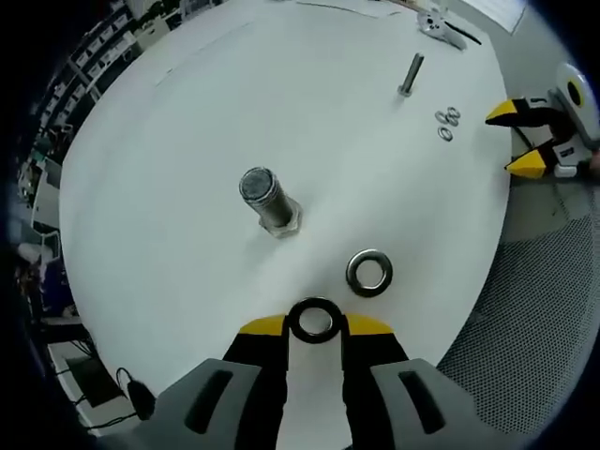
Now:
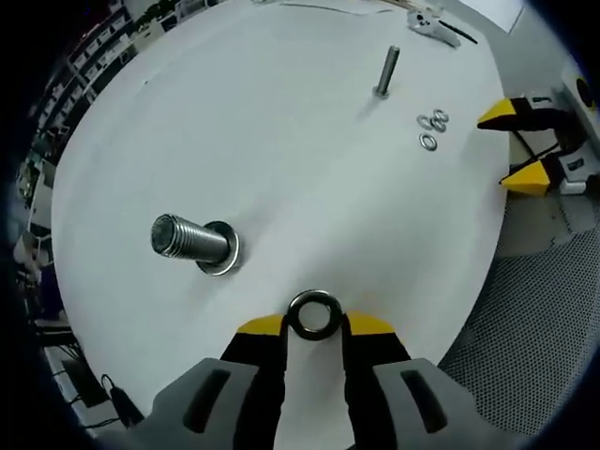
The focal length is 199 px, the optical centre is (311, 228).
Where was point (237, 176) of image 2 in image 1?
[288, 154]
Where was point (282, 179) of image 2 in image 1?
[331, 158]
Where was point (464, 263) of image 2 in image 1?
[478, 234]
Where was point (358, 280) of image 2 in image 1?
[399, 243]
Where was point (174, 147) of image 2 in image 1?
[216, 128]
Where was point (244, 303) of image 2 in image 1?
[299, 266]
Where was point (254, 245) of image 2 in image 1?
[309, 213]
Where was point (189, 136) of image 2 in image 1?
[232, 119]
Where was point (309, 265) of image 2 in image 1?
[359, 230]
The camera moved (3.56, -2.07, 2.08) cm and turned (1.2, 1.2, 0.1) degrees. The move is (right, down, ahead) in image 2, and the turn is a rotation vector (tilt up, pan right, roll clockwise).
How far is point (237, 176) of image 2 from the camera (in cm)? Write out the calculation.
In image 1: (288, 154)
Lens distortion: too large to triangulate
Depth by eye ≈ 14.8 cm
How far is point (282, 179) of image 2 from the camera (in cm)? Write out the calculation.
In image 1: (331, 158)
Lens distortion: small
Without the rotation = (331, 158) rotated by (-1.2, -1.2, -0.1) degrees = (327, 163)
Disparity in x = 327 - 282 = 45 px
Pixels from centre = 327 - 311 = 16 px
Depth = (focal length × move right - pixels from centre × move ahead) / disparity = (199 × 3.56 - 16 × 2.08) / 45 = (708.44 - 33.28) / 45 = 675.16 / 45 = 15.0 cm
